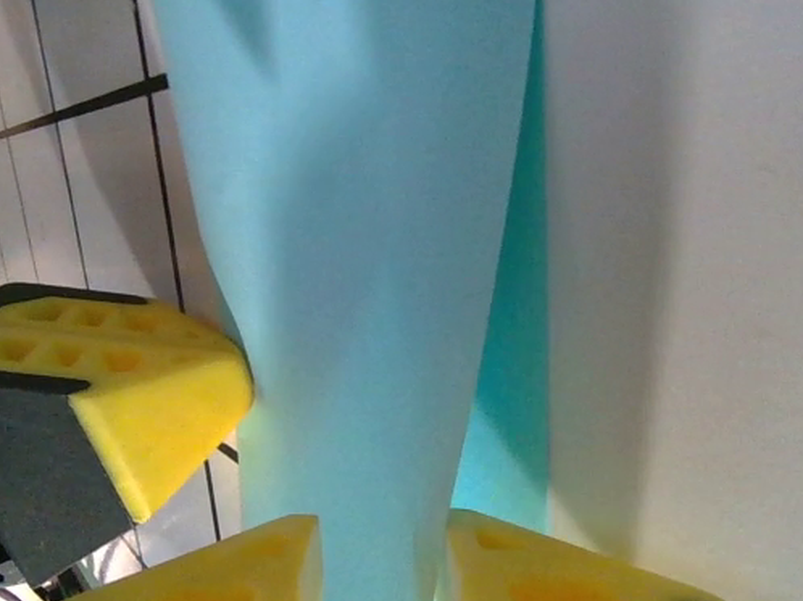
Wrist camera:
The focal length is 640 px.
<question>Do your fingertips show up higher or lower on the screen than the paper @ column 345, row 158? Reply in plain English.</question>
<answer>In the camera image, the fingertips appear lower than the paper @ column 345, row 158.</answer>
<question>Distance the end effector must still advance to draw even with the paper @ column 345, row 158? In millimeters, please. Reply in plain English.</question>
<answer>Ignoring sideways offset, the paper @ column 345, row 158 is ahead of the fingertips along the approach axis by 37 mm.</answer>
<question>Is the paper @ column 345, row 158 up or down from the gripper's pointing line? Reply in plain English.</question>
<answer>For pointing at the paper @ column 345, row 158, the required vertical shift in the gripper's own frame is up.</answer>
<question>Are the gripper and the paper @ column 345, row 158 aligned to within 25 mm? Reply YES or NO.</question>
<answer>NO</answer>
